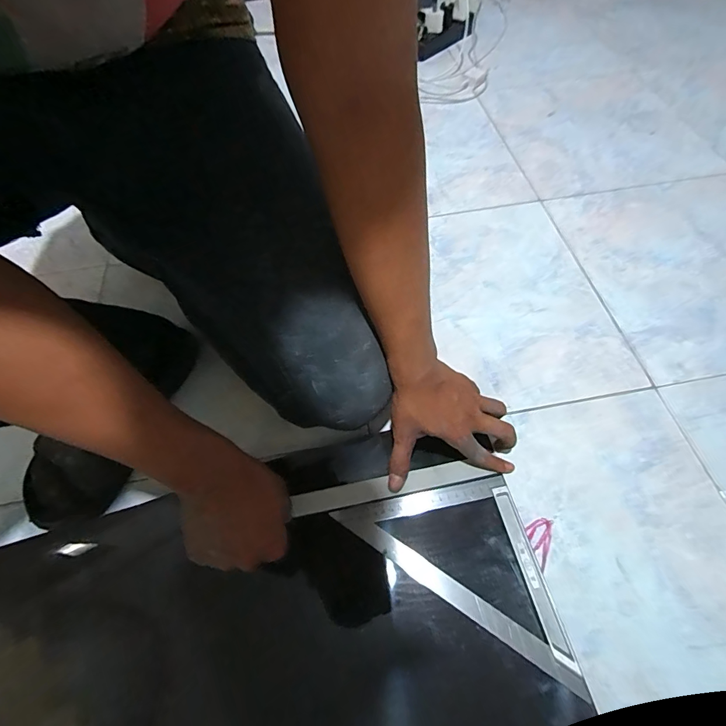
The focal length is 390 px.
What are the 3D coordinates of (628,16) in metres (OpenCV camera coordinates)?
(0.793, -1.033, 1.166)

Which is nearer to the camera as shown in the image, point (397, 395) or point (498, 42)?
point (397, 395)

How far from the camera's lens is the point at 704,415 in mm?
516

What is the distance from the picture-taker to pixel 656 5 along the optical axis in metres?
1.210

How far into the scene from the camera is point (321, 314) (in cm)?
37.9

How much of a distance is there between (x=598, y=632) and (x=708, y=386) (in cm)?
36.8

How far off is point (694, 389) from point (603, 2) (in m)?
1.366

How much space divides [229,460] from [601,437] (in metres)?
0.452

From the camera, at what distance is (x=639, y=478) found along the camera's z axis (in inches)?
18.78

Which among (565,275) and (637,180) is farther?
(637,180)

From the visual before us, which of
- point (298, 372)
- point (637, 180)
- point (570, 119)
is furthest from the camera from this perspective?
point (570, 119)

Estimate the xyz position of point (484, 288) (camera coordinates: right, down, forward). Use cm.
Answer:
(19.8, -12.2, 64.1)

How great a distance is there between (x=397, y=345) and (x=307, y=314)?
0.093 m

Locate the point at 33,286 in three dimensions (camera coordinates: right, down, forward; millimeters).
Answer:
(-226, -53, 268)

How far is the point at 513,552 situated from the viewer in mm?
431

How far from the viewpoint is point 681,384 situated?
1.786ft

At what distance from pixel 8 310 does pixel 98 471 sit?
11.48 inches

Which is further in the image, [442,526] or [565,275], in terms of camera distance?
[565,275]

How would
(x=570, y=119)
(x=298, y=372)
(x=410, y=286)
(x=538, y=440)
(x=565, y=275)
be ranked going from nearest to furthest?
(x=410, y=286), (x=298, y=372), (x=538, y=440), (x=565, y=275), (x=570, y=119)

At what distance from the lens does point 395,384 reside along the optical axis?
1.385 ft

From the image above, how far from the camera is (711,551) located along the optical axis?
16.96 inches

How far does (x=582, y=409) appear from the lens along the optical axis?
51.8 centimetres

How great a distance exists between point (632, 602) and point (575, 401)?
0.230 m
